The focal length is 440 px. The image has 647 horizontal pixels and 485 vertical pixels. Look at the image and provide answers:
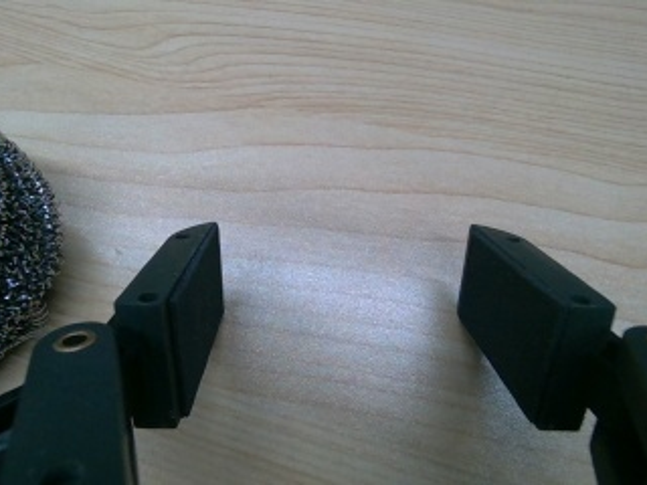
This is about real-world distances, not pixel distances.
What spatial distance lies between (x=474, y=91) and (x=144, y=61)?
0.112 meters

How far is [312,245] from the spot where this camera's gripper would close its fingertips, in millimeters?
10

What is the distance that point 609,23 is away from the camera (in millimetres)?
166

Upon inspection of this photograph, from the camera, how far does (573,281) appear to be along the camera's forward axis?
72 mm

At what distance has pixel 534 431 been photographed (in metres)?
0.096

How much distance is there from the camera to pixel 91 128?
0.133m

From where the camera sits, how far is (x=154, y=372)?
2.58 inches

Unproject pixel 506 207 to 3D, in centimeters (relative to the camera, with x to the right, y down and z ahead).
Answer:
(5.1, -1.0, 12.5)

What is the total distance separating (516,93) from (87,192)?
0.137 metres

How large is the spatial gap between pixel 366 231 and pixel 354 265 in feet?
0.036

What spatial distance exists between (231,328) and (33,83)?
110mm

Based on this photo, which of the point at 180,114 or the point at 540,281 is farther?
the point at 180,114

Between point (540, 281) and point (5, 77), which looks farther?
point (5, 77)

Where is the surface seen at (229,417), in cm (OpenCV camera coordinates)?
(-2.1, 3.8, 9.5)

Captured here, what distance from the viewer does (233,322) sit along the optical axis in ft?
0.346

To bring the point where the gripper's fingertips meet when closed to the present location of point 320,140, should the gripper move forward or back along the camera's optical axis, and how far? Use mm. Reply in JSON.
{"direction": "forward", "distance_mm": 21}

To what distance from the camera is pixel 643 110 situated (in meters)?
0.145

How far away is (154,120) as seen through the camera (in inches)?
5.32

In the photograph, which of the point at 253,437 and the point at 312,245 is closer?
the point at 253,437

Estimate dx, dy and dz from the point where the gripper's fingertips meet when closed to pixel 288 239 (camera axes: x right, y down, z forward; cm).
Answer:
(-1.4, -0.7, 0.4)

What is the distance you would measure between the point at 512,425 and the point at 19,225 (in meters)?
0.112

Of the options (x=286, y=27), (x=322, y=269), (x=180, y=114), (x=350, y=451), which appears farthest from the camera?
(x=286, y=27)

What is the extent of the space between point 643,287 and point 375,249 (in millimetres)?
69

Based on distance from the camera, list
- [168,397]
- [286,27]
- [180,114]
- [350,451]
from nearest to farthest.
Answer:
[168,397] < [350,451] < [180,114] < [286,27]

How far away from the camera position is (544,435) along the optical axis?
0.316 ft

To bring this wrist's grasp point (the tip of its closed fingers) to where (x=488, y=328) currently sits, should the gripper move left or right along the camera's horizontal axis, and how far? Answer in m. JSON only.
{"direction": "right", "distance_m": 0.027}

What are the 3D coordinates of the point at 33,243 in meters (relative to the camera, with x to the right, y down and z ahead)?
(-0.061, 0.000, 0.089)
